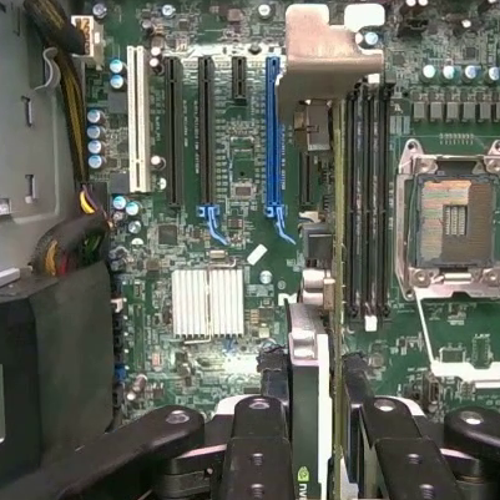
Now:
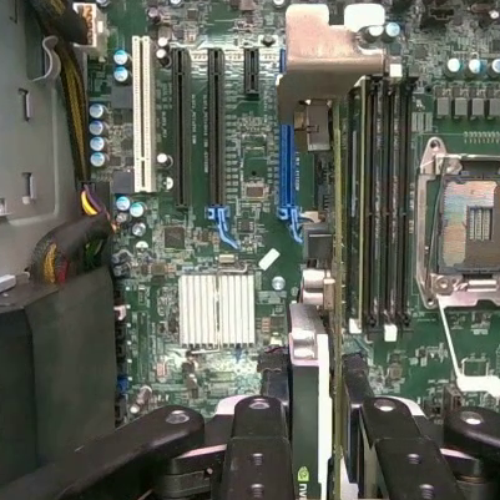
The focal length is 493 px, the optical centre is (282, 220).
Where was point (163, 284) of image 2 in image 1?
[158, 279]
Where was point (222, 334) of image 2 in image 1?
[213, 325]
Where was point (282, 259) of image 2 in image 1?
[269, 255]
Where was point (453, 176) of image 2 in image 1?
[429, 175]
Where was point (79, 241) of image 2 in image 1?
[78, 237]
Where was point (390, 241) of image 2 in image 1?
[371, 237]
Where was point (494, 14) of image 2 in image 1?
[466, 23]
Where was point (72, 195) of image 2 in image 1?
[72, 194]
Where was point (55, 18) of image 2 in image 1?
[54, 31]
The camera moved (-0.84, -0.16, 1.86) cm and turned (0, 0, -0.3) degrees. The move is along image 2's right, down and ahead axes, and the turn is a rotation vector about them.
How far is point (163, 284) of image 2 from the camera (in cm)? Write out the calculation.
In image 1: (158, 279)
Lens distortion: small
Corrected for the turn = (158, 279) rotated by (0, 0, 0.3) degrees = (158, 278)
Parallax in y = 278 − 284 = -6 px, too small to triangulate
Estimated depth ≈ 29.1 cm
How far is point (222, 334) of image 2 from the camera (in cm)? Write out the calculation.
In image 1: (213, 325)
Lens distortion: small
Corrected for the turn = (213, 325) rotated by (0, 0, 0.3) degrees = (212, 325)
Parallax in x = 212 − 222 = -10 px
Pixels from centre = 212 − 282 = -70 px
Depth = (focal length × move right − pixels from centre × move ahead) ÷ parallax = (493 × (-0.84) − (-70) × 1.86) ÷ (-10) = (-414.12 − (-130.2)) ÷ (-10) = -283.92 ÷ (-10) = 28.4 cm
